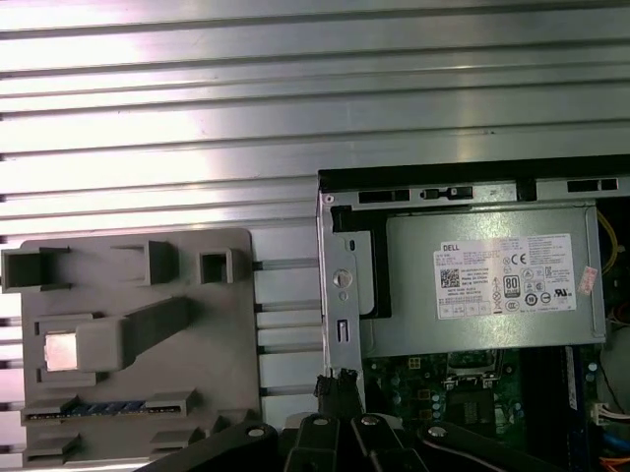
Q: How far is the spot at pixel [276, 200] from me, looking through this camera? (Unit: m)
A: 0.376 metres
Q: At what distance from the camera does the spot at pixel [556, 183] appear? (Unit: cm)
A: 20.6 centimetres
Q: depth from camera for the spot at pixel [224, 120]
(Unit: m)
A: 0.378 metres
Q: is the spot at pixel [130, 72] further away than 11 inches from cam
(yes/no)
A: yes
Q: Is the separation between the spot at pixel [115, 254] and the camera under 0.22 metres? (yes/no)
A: no
